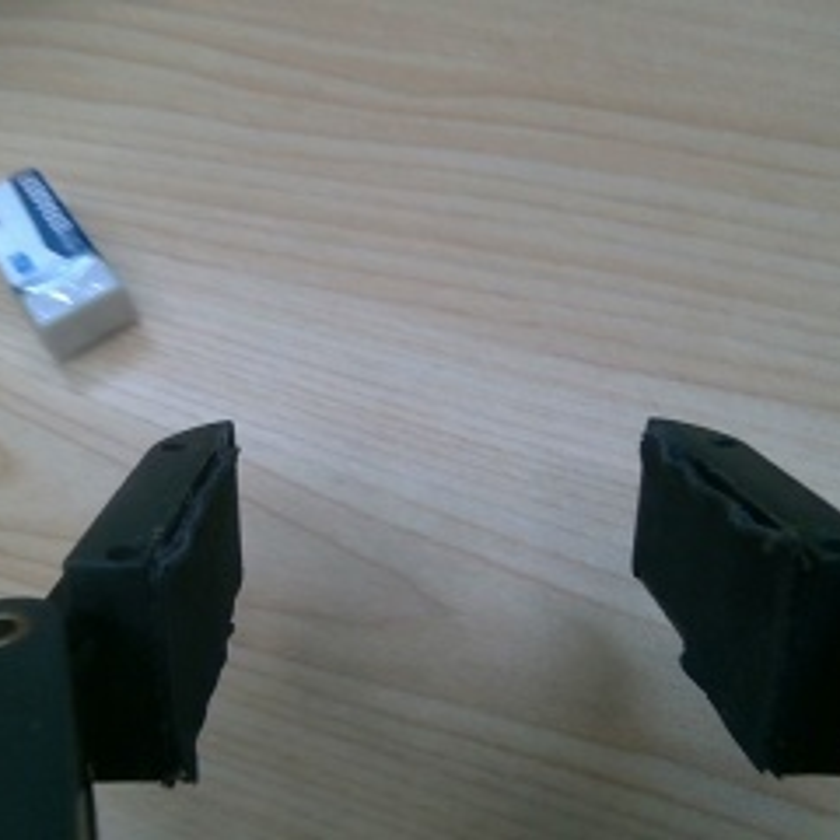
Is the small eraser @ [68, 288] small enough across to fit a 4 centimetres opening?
yes
